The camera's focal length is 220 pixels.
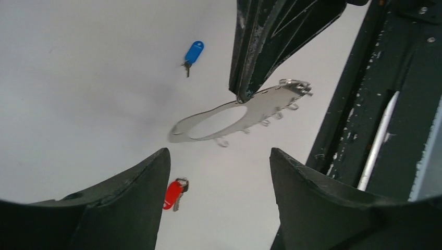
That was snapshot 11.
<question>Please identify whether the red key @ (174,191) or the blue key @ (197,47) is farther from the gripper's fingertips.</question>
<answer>the blue key</answer>
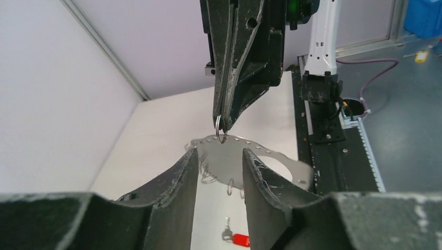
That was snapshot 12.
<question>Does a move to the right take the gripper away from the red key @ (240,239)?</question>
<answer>no</answer>
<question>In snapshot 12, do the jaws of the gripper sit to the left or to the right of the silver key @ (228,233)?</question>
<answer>left</answer>
